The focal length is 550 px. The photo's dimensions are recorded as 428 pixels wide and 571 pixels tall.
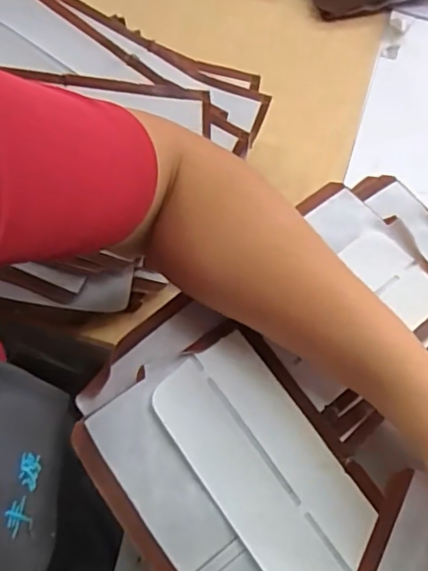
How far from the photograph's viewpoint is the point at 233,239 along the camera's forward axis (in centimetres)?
31.1

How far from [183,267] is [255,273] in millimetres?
51

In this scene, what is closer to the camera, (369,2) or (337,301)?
(337,301)

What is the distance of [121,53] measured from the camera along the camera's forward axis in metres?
0.467

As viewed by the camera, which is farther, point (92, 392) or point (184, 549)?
point (92, 392)

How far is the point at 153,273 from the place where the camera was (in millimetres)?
486

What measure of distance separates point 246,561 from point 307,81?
1.586 ft

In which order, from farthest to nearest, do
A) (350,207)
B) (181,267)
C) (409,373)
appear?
1. (350,207)
2. (181,267)
3. (409,373)

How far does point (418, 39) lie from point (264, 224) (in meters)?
0.435

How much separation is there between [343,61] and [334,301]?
1.334 ft

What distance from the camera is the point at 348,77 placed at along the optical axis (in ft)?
1.925

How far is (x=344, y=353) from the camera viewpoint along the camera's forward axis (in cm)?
28.5

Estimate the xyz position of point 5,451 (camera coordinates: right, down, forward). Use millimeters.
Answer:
(-95, 77, 266)

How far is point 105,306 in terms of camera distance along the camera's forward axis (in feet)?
1.573

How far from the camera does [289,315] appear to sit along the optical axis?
300mm

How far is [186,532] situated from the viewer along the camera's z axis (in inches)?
12.13

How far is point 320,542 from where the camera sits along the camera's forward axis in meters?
0.306

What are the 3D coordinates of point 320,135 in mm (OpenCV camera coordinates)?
(114, -160, 576)

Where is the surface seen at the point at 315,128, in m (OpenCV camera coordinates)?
(0.110, -0.168, 0.577)

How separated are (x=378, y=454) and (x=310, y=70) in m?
0.440

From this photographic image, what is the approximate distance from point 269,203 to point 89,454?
0.572ft

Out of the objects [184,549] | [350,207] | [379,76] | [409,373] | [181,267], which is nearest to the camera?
[409,373]

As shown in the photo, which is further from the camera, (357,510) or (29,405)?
(357,510)
